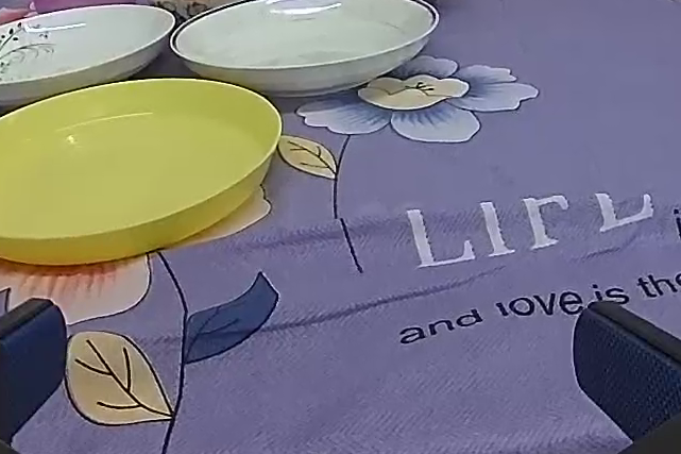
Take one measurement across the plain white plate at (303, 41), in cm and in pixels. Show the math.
Physical size ≈ 16.5 cm
Opposite edges: (179, 59), (434, 28)
Size in the image = √((434 - 179)² + (59 - 28)²) = 257 px
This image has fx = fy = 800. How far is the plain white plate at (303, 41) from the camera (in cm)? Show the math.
Depth = focal length · physical size / size in the image = 800 · 16.5 / 257 = 51.4 cm
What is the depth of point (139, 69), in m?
0.503
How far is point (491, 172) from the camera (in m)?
0.365
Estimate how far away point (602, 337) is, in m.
0.119
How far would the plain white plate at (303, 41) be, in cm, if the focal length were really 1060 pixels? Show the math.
Depth = focal length · physical size / size in the image = 1060 · 16.5 / 257 = 68.1 cm
